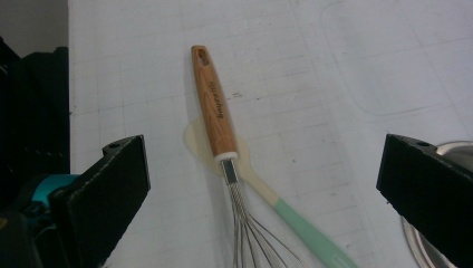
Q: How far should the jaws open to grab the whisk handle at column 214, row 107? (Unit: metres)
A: 0.023 m
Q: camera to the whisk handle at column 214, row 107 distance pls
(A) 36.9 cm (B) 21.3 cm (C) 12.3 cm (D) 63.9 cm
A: B
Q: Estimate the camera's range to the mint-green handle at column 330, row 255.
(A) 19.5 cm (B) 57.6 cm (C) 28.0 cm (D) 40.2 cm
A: A
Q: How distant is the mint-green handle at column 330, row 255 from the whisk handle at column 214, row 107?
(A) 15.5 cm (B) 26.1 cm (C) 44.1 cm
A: A
